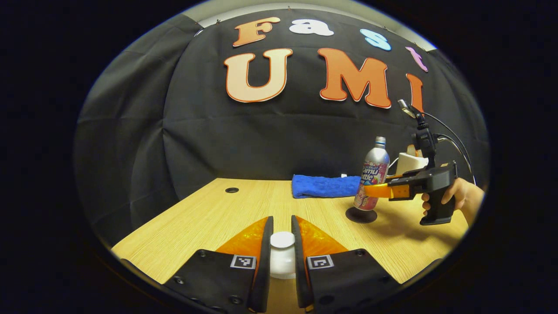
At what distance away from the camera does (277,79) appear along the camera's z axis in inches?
19.78

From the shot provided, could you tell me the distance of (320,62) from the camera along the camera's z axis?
44.8 cm

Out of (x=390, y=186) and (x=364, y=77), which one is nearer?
(x=390, y=186)

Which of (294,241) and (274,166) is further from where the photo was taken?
(274,166)

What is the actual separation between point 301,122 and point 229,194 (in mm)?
434

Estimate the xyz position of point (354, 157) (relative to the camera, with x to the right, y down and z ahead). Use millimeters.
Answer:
(341, -5, 572)

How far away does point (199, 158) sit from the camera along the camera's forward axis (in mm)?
597

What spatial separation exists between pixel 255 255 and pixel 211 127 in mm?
625

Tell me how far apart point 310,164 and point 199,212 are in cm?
48.7

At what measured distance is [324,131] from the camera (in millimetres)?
552

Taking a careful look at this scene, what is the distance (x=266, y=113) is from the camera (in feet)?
1.821

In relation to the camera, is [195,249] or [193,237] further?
[193,237]

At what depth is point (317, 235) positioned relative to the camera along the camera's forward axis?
9.8cm

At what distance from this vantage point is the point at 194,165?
0.597 m

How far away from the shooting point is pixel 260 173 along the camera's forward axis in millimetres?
643

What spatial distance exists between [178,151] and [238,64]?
21.90 inches

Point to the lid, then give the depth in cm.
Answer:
(282,240), 9.6 cm

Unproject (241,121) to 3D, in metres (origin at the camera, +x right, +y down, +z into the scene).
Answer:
(-0.166, -0.182, 0.573)
